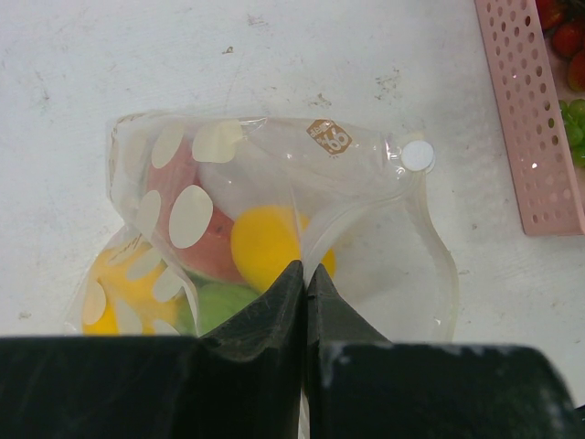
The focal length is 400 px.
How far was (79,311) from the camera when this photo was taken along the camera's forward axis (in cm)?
33.0

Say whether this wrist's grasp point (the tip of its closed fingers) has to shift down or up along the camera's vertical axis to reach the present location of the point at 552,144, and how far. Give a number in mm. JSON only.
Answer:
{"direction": "up", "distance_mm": 78}

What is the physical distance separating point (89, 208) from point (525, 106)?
1.260ft

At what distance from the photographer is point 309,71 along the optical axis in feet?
1.218

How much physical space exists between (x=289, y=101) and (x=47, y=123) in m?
0.208

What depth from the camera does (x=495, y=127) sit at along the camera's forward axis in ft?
1.233

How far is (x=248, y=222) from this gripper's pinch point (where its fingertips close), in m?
0.049

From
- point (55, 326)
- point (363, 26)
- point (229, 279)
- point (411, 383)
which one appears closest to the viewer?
point (411, 383)

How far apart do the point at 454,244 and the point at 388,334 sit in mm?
104

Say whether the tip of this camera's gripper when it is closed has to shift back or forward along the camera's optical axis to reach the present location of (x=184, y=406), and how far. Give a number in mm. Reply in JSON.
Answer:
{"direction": "back", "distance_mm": 114}

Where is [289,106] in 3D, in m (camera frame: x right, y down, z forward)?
(-0.002, -0.104, 0.366)

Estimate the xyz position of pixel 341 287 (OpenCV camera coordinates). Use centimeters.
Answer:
(4.4, 6.0, 34.8)

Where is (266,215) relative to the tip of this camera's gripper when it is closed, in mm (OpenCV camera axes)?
(-18, -21, 34)

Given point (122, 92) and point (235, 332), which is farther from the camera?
point (122, 92)

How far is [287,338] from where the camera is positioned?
84 mm

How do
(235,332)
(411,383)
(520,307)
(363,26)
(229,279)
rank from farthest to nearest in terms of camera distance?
1. (363,26)
2. (520,307)
3. (229,279)
4. (235,332)
5. (411,383)

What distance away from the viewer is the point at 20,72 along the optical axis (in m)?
0.354

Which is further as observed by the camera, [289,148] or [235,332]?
[289,148]

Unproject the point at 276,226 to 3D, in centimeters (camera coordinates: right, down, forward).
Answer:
(-0.7, 0.3, 18.0)

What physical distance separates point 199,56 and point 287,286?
1.031 ft

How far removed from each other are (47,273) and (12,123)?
0.130 meters

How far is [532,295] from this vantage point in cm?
35.8

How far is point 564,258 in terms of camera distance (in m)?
0.364

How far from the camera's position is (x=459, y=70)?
0.381 metres

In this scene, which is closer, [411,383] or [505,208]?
[411,383]

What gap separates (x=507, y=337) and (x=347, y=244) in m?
0.174

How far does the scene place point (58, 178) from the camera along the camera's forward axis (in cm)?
34.5
